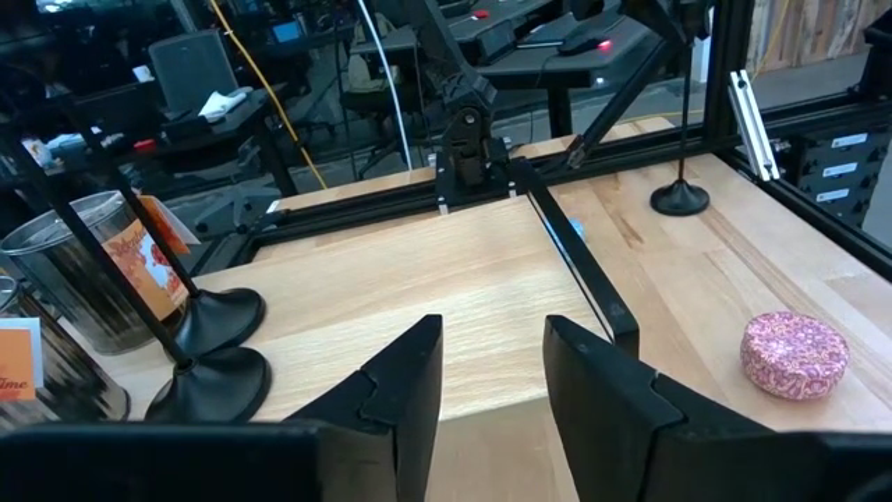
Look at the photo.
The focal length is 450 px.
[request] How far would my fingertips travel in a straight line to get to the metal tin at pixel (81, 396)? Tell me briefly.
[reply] roughly 0.243 meters
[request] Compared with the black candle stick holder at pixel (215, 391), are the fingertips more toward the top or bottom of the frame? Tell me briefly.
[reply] The fingertips are nearer the top of the frame than the black candle stick holder at pixel (215, 391).
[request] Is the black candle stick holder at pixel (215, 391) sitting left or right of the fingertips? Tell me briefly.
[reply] Hmm, left.
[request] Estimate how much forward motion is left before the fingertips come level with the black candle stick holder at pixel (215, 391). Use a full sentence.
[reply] The black candle stick holder at pixel (215, 391) is 0.104 meters ahead.
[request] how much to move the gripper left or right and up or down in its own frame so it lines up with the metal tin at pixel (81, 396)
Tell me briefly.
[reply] Move the gripper 0.203 meters left and 0.093 meters down.
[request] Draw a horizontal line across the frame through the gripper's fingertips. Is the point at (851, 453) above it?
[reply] No.
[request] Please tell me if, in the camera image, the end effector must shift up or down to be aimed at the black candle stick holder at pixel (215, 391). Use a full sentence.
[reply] Go down to aim at the black candle stick holder at pixel (215, 391).
